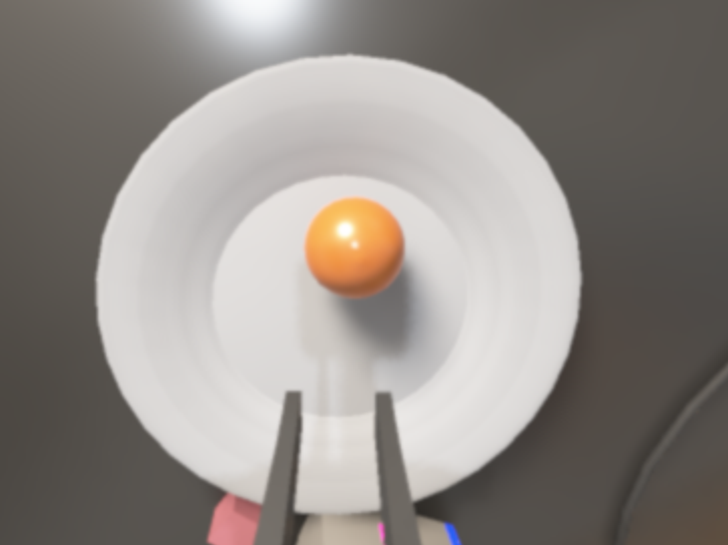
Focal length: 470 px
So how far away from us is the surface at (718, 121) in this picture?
21.7 centimetres

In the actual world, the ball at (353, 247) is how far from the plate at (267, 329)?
7.0 centimetres

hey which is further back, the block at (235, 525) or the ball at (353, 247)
the block

